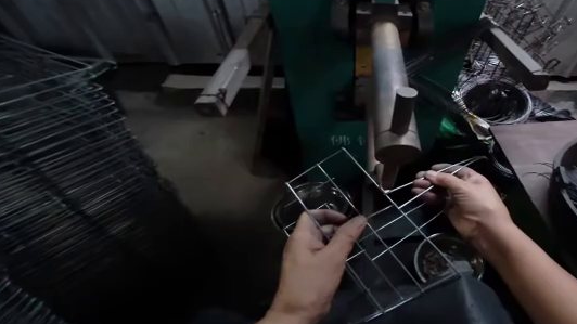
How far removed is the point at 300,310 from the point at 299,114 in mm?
566

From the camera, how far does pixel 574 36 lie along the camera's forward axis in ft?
3.364

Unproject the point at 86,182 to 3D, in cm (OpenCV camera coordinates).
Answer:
(-27.1, 2.6, 67.2)

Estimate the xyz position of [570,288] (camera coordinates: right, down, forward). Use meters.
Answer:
(0.234, 0.150, 0.268)

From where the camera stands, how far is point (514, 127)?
2.435ft

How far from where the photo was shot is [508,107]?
96.6 centimetres

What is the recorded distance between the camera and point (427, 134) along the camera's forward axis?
78.5cm

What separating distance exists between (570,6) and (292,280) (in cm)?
145.9

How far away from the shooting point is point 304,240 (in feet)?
1.203

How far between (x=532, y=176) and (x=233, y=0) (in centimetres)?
116.1

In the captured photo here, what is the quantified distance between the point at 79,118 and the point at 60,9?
109.5 cm

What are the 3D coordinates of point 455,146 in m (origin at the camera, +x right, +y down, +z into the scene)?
(0.437, -0.040, 0.876)

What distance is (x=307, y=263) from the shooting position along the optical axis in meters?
0.350

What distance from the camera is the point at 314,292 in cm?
33.5

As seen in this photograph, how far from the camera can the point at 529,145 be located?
2.230ft

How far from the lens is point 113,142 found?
0.642 m

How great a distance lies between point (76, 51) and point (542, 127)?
1.753m
